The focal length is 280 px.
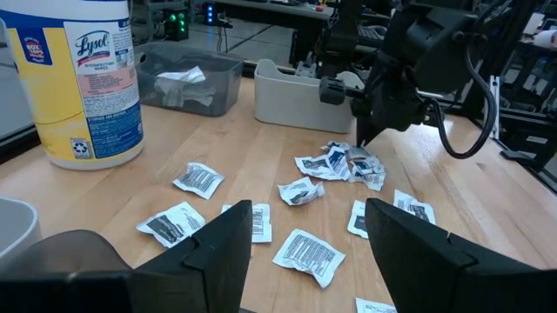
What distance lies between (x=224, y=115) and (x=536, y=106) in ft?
14.74

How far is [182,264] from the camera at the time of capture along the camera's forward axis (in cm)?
6.0

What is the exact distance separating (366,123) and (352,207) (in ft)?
0.48

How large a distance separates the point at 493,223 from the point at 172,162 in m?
0.41

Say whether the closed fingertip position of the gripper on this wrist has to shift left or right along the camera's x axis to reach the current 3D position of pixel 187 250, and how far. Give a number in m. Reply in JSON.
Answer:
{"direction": "left", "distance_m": 0.032}

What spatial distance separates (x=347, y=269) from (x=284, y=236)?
0.219 feet

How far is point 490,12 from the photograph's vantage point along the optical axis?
268mm

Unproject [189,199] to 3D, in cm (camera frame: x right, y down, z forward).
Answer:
(-10.0, 4.4, 30.7)

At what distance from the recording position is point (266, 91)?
1.449 ft

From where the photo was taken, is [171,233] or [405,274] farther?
[171,233]

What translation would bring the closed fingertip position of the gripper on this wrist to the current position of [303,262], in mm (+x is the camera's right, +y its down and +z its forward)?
(10, 73, 144)

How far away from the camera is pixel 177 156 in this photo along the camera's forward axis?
0.38 metres

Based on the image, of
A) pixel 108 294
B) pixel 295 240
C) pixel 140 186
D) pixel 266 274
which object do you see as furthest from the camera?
pixel 140 186

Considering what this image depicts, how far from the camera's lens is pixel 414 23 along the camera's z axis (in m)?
0.31

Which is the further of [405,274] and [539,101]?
[539,101]

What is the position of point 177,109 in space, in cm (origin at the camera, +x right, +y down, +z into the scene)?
(-18.0, -8.8, 49.3)

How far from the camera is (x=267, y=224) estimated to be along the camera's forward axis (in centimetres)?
28.6

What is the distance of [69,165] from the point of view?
1.027 feet

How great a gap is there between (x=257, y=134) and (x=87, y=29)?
257 millimetres

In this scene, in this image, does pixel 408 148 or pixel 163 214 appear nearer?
pixel 163 214

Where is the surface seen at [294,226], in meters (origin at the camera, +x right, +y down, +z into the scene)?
(0.014, 0.070, 0.293)

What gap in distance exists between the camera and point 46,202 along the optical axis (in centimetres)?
27.5

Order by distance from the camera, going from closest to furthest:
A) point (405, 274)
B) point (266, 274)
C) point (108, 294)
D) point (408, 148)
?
point (108, 294) < point (405, 274) < point (266, 274) < point (408, 148)

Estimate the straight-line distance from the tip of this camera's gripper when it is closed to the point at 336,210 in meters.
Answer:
0.22

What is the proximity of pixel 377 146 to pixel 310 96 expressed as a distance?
0.15 m

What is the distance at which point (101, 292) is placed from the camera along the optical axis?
35mm

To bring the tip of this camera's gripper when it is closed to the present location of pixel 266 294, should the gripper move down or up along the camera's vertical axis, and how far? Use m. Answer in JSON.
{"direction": "down", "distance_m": 0.089}
